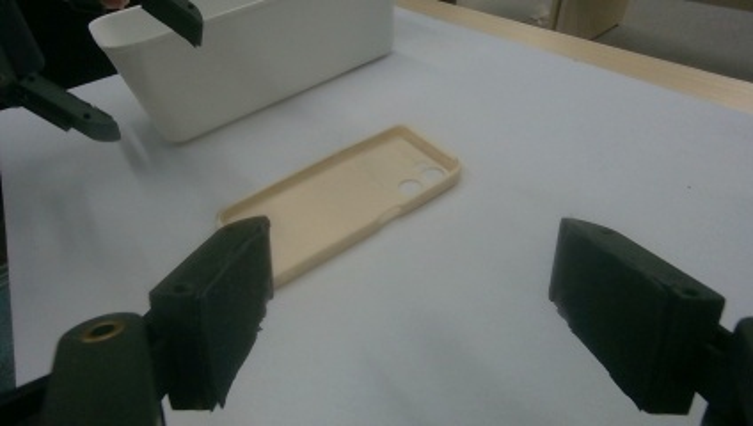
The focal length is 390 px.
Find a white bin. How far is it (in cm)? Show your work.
Location: (281, 45)
Edge pixels: (125, 78), (392, 47)
Span in the image = √((392 - 125)² + (78 - 47)²) = 269 px
Actual span ≈ 26.0 cm
Depth = focal length × actual span / span in the image = 390 × 26.0 / 269 = 37.7 cm
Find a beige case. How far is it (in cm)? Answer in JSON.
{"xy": [332, 203], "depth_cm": 28.0}
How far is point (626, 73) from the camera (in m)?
0.400
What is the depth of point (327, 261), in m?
0.243
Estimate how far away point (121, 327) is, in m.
0.062
